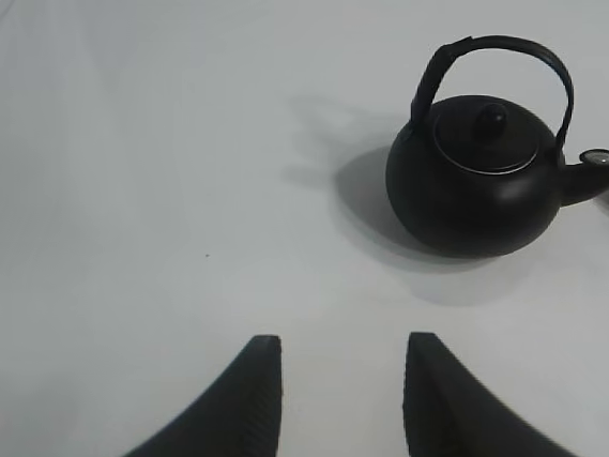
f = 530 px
[request] So if I just push forward from here, do I pass within 1 inch of the kettle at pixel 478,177? Reply YES or NO.
[reply] NO
[request] From the wrist camera, does the spout at pixel 593,181 show up left or right of the gripper?
[reply] Pretty sure it's right.
[request] Looking through the gripper camera, what's the vertical distance between the gripper's aim line and the handle? A rough figure will do.
[reply] Around 2 inches up, I think.
[request] How far is the handle displaced sideways from the gripper fingers? A rough figure will do.
[reply] Something like 3 inches to the right.
[request] Would a 3.9 inches advance of the TCP along its approach vector fall short of the kettle? Reply YES or NO.
[reply] YES
[request] Give me the depth of the handle. A rough figure will do.
[reply] About 13 inches from the camera.
[request] From the tips of the fingers, how far forward along the approach axis is the spout at pixel 593,181? A rough figure will do.
[reply] 9 inches in the pointing direction.
